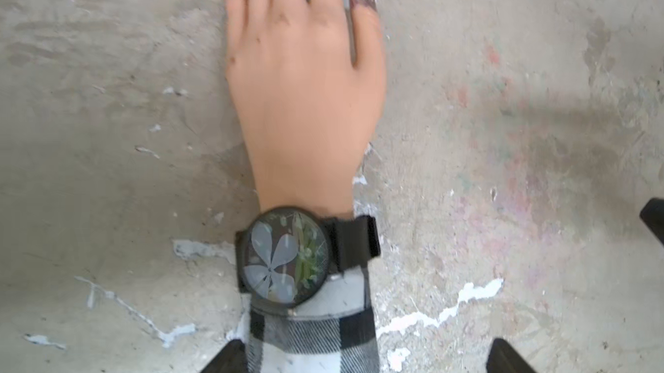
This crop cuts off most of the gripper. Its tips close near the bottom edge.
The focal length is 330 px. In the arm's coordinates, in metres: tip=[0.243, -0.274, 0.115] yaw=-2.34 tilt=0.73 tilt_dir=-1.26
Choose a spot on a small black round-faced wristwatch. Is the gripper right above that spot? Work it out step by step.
Small black round-faced wristwatch: at (285, 262)
Spot straight below the gripper: (321, 314)
Gap right in the picture ≈ -0.017 m
Gap up in the picture ≈ 0.022 m
Picture right, in the arm's axes = (cos(yaw), sin(yaw)) = (cos(-2.34), sin(-2.34)) = (-0.696, -0.718)
Picture up, in the arm's axes = (-sin(yaw), cos(yaw)) = (0.718, -0.696)
Move = gap right * picture right + gap up * picture up = -0.017 * (-0.696, -0.718) + 0.022 * (0.718, -0.696) = (0.028, -0.003) m
Target = tip + move = (0.243, -0.274) + (0.028, -0.003) = (0.271, -0.277) m
Distance to move = sqrt(0.028^2 + (-0.003)^2) = 0.028 m
Lined up (within 0.02 m)? 0.028 >= 0.02, so no
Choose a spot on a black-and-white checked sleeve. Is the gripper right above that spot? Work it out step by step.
Black-and-white checked sleeve: at (316, 371)
Spot straight below the gripper: (321, 314)
Gap right in the picture ≈ -0.001 m
Gap up in the picture ≈ -0.023 m
Picture right, in the arm's axes = (cos(yaw), sin(yaw)) = (cos(-2.34), sin(-2.34)) = (-0.696, -0.718)
Picture up, in the arm's axes = (-sin(yaw), cos(yaw)) = (0.718, -0.696)
Move = gap right * picture right + gap up * picture up = -0.001 * (-0.696, -0.718) + (-0.023) * (0.718, -0.696) = (-0.016, 0.017) m
Target = tip + move = (0.243, -0.274) + (-0.016, 0.017) = (0.227, -0.257) m
Distance to move = sqrt((-0.016)^2 + 0.017^2) = 0.023 m
Lined up (within 0.02 m)? 0.023 >= 0.02, so no
